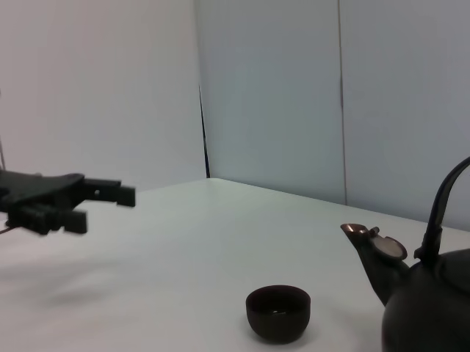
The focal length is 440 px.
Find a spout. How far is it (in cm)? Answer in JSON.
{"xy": [382, 254], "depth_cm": 30.1}
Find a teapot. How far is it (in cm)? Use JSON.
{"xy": [424, 297], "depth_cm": 24.6}
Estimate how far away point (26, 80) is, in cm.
76.2
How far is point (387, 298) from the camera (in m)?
0.289
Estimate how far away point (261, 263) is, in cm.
50.2
